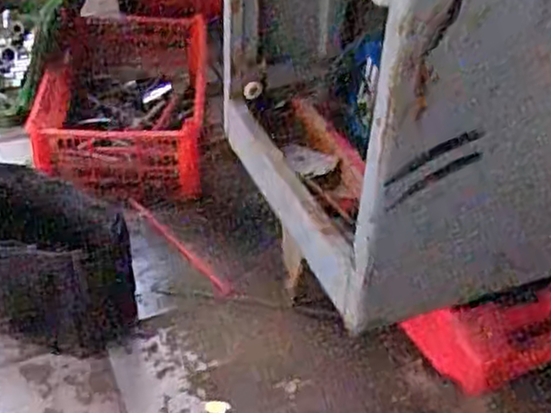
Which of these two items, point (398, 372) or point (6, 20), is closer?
point (398, 372)

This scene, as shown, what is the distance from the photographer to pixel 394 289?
800 millimetres

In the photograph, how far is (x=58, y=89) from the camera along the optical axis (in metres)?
1.361

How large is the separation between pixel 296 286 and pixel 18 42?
2.893ft

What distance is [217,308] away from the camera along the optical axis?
1066 millimetres

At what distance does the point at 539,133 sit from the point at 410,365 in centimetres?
40.4

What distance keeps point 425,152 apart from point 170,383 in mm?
483

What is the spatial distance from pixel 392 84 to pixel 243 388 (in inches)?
19.52

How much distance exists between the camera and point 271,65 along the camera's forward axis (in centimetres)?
101.6

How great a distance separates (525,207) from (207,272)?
51.0 centimetres

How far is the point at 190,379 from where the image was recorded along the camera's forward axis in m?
0.978

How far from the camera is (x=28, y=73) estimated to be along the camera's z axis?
4.554ft

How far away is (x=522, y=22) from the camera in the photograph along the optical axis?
2.051ft

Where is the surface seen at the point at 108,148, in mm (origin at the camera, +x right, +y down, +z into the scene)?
(-276, -95, 1183)

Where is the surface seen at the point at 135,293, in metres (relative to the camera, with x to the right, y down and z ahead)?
(-0.203, 0.125, 1.056)

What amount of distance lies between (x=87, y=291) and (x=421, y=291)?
466mm

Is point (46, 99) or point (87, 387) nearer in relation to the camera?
point (87, 387)

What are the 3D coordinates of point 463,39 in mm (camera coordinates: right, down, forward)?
(152, -137, 610)

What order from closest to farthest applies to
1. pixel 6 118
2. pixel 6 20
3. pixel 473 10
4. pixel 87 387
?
1. pixel 473 10
2. pixel 87 387
3. pixel 6 118
4. pixel 6 20

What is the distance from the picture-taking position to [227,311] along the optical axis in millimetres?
1065

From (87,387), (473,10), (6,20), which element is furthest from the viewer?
(6,20)

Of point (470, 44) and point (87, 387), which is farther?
point (87, 387)

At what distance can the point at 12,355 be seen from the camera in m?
0.966
